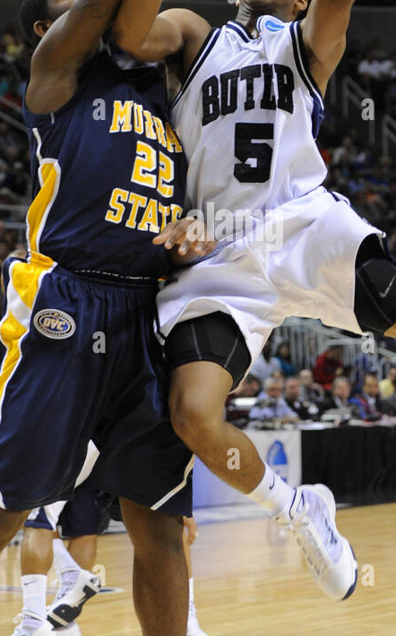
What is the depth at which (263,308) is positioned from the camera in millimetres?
4560

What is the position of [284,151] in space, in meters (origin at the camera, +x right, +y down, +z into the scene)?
(0.28, -0.54, 4.66)

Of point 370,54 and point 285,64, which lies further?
point 370,54

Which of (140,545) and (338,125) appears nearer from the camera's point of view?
(140,545)

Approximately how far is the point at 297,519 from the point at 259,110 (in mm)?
1301

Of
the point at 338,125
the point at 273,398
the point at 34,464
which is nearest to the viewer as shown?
the point at 34,464

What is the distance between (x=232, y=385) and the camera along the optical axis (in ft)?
14.7

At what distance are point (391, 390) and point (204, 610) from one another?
25.6 feet

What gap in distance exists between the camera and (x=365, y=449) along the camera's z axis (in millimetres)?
14899

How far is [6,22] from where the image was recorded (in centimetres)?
2436

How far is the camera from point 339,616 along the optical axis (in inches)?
326

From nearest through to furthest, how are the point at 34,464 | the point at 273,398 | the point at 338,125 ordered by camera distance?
1. the point at 34,464
2. the point at 273,398
3. the point at 338,125

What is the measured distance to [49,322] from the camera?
4.29m

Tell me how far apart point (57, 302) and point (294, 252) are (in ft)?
2.55

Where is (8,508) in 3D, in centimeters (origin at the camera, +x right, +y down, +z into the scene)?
(-54, 54, 418)

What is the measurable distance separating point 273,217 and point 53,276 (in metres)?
0.73

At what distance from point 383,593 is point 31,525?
9.29 ft

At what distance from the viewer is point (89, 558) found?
7528 mm

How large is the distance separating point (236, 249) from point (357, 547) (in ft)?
23.9

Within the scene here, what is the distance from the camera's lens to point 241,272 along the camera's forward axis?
453 centimetres

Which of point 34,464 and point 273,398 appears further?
point 273,398

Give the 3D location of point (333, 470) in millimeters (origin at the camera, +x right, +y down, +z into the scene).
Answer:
(1355, 1523, 14476)

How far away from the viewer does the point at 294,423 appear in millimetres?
14016
